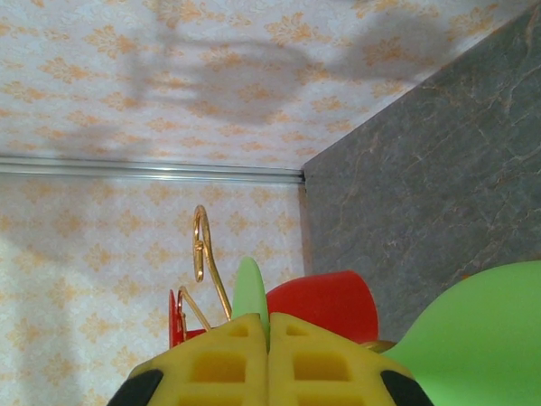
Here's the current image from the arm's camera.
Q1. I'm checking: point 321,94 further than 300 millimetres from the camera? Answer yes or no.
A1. Yes.

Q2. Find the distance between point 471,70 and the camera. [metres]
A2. 0.422 metres.

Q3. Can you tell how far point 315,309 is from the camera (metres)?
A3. 0.295 metres.

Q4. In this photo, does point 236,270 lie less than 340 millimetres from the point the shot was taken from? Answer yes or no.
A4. No.

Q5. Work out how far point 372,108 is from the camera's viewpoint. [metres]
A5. 0.578 metres.

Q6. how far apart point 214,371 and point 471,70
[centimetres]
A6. 47.5 centimetres.

